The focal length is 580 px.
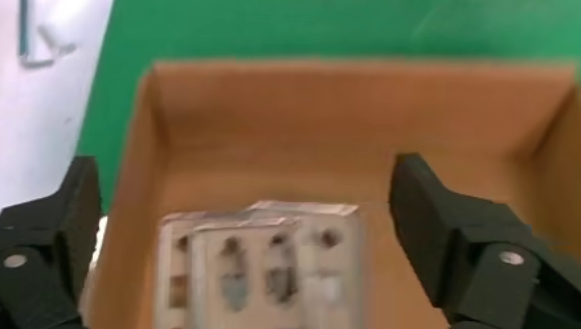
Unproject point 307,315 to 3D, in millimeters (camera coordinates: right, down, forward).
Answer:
(6, 59, 229)

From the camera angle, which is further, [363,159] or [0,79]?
[0,79]

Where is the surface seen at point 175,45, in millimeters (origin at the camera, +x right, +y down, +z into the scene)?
(-65, -67, 318)

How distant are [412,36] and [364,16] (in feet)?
0.094

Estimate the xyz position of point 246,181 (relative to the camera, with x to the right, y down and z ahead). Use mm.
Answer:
(-21, 8, 273)

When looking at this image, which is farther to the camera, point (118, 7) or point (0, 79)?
point (0, 79)

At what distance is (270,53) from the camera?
318mm

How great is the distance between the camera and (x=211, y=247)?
241 mm

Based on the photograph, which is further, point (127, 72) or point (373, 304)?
point (127, 72)

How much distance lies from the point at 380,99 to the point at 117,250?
128mm

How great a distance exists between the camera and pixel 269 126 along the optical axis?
0.272m

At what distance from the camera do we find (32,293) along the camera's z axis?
9.8cm

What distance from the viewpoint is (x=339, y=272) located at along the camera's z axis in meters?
0.240

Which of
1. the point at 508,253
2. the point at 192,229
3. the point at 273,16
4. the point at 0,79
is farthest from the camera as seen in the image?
the point at 0,79

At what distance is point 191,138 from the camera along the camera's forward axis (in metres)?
0.279

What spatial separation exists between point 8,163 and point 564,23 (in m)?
0.374

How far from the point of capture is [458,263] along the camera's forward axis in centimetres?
13.1

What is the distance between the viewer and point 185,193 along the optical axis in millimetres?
270

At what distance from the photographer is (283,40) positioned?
323 mm

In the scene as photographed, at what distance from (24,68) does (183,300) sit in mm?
313

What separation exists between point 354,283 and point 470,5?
0.188 m

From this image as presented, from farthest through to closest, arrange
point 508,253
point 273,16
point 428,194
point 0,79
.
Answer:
point 0,79 > point 273,16 > point 428,194 > point 508,253

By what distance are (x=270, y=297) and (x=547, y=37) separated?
21.4 centimetres
